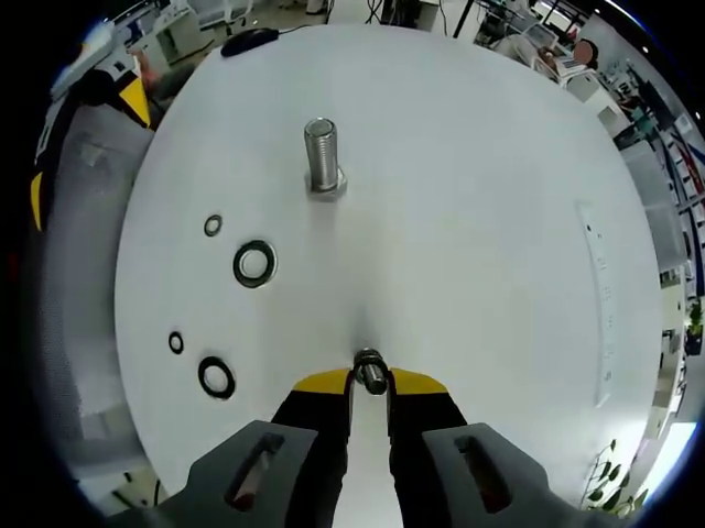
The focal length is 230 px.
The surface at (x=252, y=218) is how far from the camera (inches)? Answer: 6.5in
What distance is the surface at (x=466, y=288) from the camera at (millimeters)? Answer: 164mm
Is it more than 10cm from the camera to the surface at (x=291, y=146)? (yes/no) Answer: yes
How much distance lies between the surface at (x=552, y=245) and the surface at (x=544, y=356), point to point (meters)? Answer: 0.112m
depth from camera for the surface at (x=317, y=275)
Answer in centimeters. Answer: 15.8cm
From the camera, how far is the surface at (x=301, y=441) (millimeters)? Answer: 49mm
